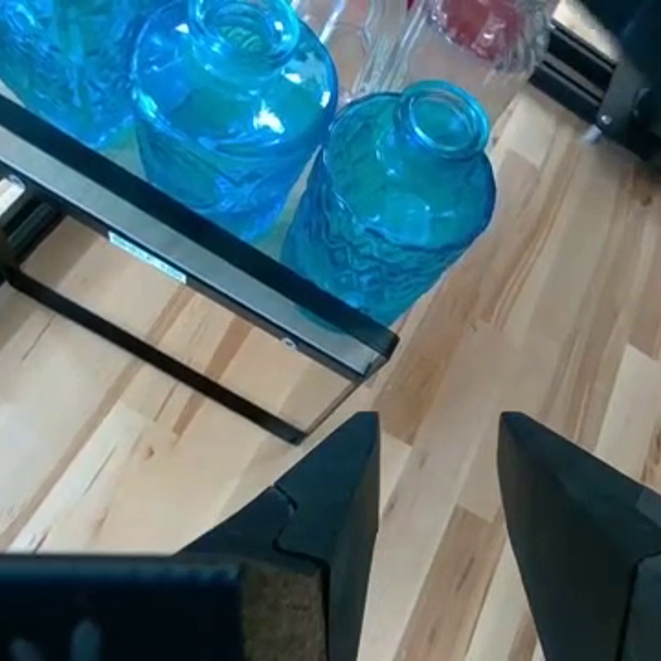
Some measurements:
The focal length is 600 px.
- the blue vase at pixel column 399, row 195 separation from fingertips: 0.098 m
